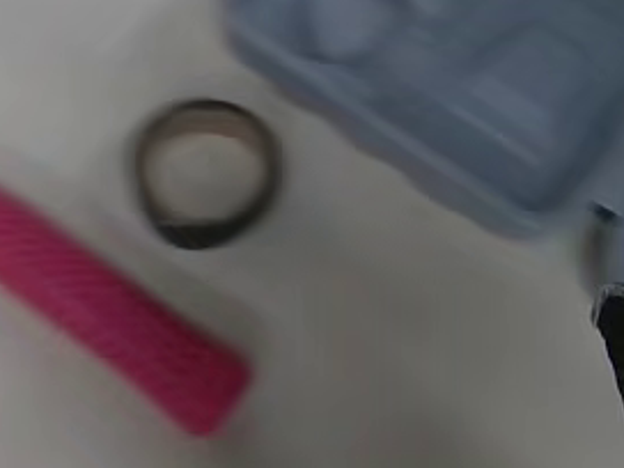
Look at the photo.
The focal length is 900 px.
Which 3D move takes the tape roll at x=191, y=120 to the hammer at x=186, y=372, stated as camera left/right, up/down and forward/back distances? [m] Roughly is fine. Use signs: + is left and up and forward. Answer in JSON.
Answer: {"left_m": 0.00, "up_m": -0.07, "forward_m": -0.04}
is the tape roll narrow enough for a gripper opening of 0.072 m? Answer in JSON.
Answer: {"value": true}
